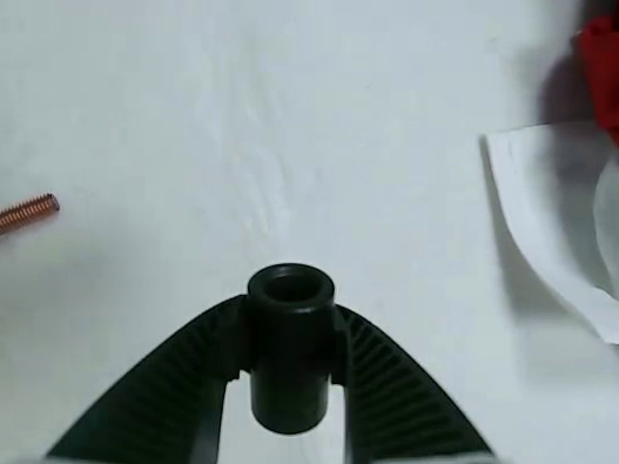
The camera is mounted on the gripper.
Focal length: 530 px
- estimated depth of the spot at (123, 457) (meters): 0.080
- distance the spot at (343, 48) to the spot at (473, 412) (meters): 0.178
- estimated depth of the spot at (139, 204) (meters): 0.235
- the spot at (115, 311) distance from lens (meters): 0.228
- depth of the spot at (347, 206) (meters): 0.244
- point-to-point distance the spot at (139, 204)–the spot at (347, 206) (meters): 0.093
